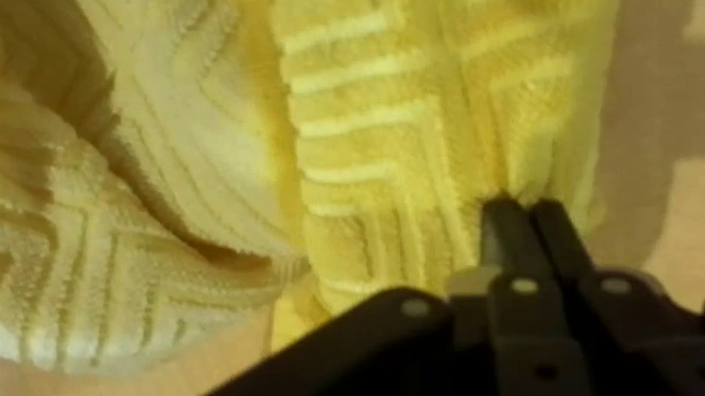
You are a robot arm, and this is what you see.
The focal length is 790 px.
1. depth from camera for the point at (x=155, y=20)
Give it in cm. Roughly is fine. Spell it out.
Twenty-one centimetres
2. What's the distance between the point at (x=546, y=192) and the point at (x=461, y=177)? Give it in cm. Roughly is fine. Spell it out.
Two centimetres
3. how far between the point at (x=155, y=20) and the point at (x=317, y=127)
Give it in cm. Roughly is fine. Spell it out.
Six centimetres
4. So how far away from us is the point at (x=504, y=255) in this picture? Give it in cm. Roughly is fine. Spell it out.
Fifteen centimetres
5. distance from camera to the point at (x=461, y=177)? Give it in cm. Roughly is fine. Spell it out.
Seventeen centimetres
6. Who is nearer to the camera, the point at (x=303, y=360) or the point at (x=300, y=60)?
The point at (x=303, y=360)
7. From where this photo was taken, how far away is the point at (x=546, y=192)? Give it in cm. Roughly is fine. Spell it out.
Seventeen centimetres
